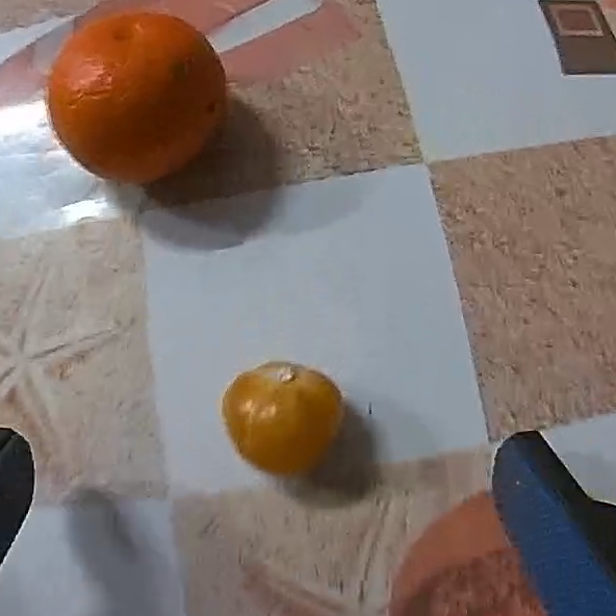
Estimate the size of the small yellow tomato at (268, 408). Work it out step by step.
Real size ≈ 2.2 cm
Opposite edges: (229, 385), (332, 446)
Size in the image = √((332 − 229)² + (446 − 385)²) = 120 px
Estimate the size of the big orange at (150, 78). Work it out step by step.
Real size ≈ 3.7 cm
Opposite edges: (72, 157), (199, 31)
Size in the image = √((199 − 72)² + (157 − 31)²) = 179 px
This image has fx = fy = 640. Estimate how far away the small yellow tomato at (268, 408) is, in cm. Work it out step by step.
Distance = focal length × real size / size in the image = 640 × 2.2 / 120 = 11.7 cm
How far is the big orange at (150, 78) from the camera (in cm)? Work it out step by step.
Distance = focal length × real size / size in the image = 640 × 3.7 / 179 = 13.2 cm
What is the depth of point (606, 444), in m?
0.118
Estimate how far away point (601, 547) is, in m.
0.070
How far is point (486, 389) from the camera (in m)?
0.125
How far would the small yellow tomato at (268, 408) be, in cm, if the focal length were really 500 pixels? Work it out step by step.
Distance = focal length × real size / size in the image = 500 × 2.2 / 120 = 9.2 cm
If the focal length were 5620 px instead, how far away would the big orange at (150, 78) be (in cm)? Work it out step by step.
Distance = focal length × real size / size in the image = 5620 × 3.7 / 179 = 116.2 cm
